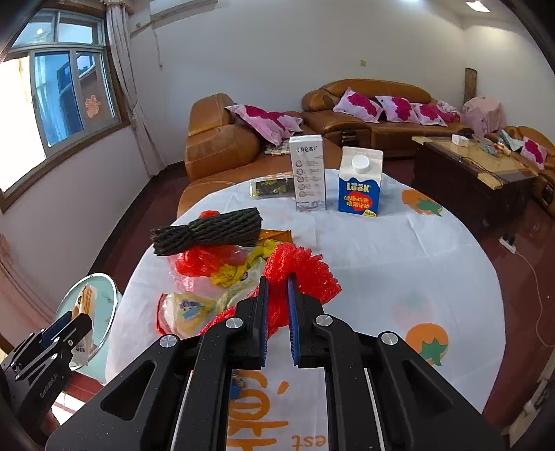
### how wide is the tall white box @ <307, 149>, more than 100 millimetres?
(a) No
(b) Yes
a

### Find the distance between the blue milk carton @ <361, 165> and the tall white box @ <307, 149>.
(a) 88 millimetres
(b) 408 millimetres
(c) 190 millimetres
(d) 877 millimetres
a

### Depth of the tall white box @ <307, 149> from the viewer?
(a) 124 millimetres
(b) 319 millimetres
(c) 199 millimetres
b

